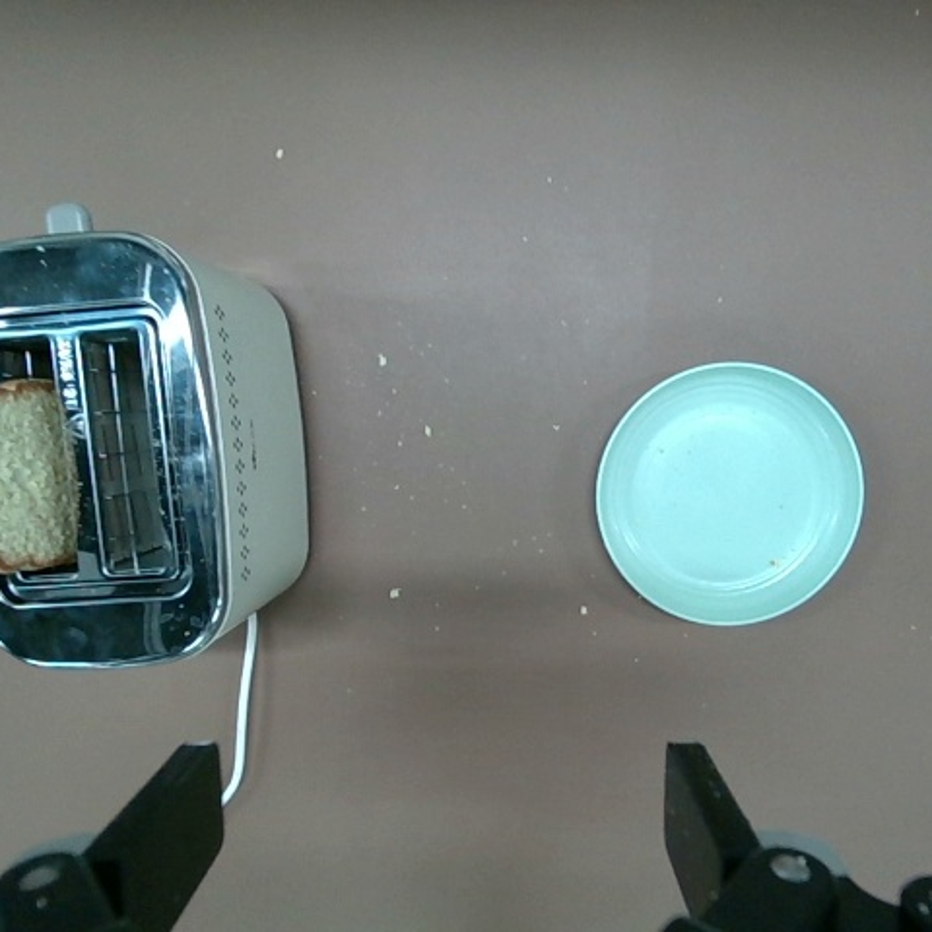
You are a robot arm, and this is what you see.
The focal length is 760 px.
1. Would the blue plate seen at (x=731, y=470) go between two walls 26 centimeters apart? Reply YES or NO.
YES
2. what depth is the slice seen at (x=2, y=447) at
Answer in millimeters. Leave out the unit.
397
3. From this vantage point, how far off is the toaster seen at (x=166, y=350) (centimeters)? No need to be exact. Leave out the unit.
41
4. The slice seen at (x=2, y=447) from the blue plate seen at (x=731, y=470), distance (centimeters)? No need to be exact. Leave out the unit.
47
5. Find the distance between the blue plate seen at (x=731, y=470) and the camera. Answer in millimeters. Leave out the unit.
571
